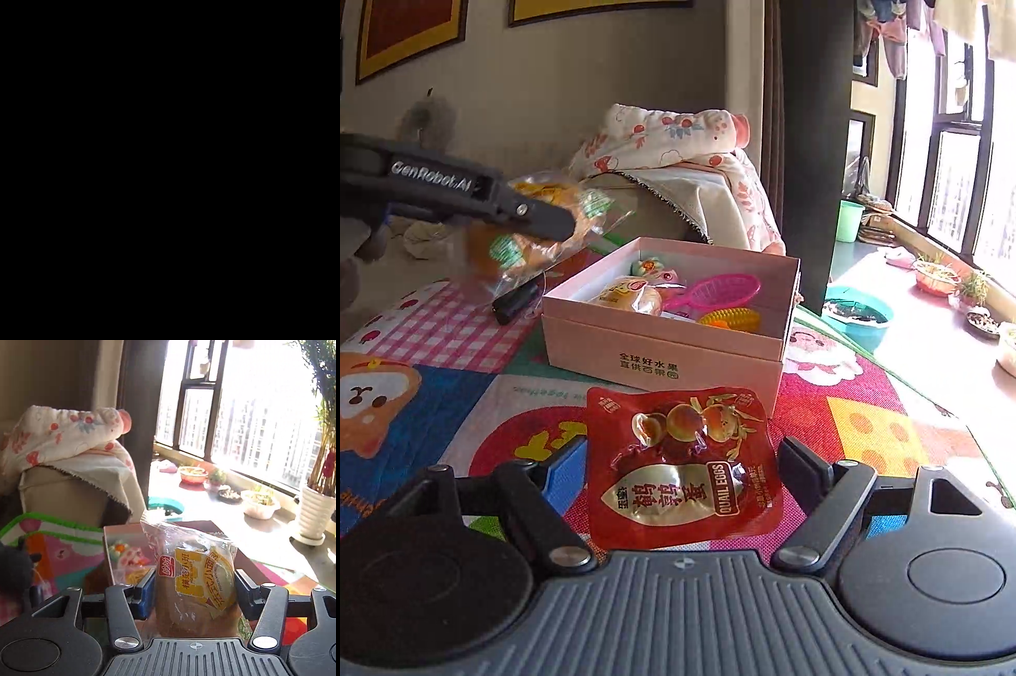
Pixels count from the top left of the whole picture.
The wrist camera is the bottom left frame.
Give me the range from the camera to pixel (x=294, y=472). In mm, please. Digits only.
2082
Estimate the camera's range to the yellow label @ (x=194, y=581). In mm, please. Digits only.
120
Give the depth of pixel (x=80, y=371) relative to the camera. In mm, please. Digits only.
828
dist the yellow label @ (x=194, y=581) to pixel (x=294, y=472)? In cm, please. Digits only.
234.9
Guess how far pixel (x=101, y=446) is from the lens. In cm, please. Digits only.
54.6
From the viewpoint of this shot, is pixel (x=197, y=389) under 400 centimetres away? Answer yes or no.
yes
